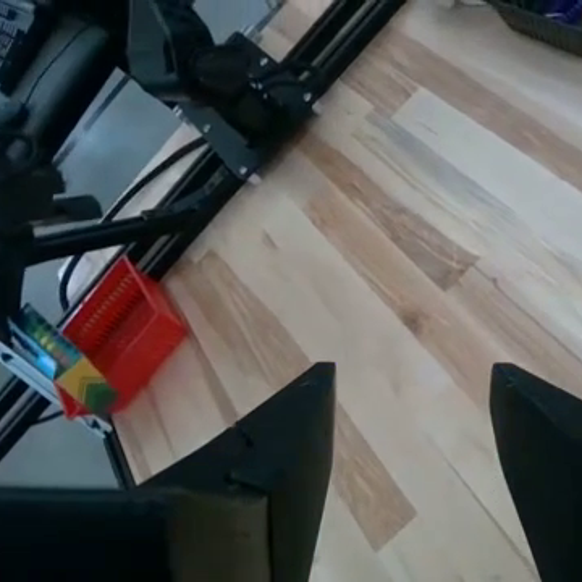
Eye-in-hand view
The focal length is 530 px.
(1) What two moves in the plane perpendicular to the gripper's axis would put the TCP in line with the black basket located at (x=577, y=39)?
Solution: 6.4 inches to the right, then 3.9 inches up
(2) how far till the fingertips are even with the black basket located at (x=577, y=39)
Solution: about 14.9 inches
